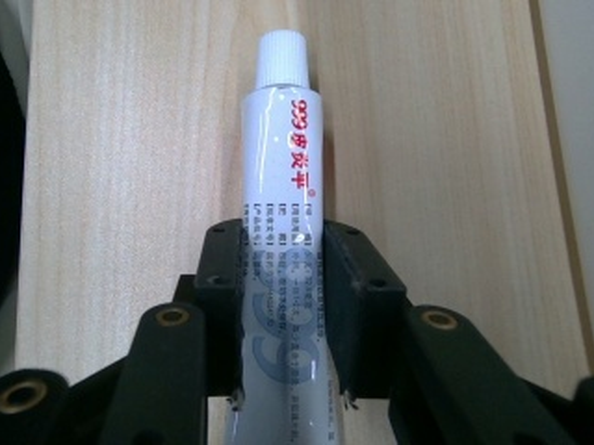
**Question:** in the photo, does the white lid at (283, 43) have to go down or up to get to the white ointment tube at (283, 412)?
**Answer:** Down.

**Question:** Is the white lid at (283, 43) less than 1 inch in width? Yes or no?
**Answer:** Yes.

